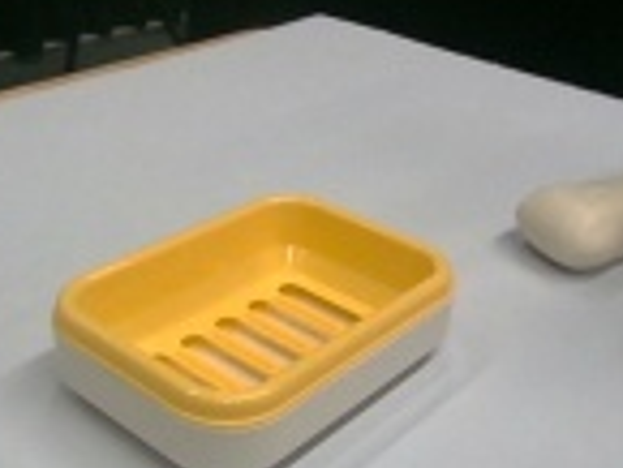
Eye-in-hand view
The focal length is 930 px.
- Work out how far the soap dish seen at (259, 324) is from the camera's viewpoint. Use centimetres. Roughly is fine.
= 35
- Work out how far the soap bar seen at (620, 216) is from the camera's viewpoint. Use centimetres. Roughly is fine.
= 41
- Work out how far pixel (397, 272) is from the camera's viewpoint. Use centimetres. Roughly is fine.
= 36
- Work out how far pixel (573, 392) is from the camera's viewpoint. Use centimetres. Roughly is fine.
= 34
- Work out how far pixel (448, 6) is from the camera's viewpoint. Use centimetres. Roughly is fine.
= 94
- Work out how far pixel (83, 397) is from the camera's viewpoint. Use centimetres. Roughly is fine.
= 32
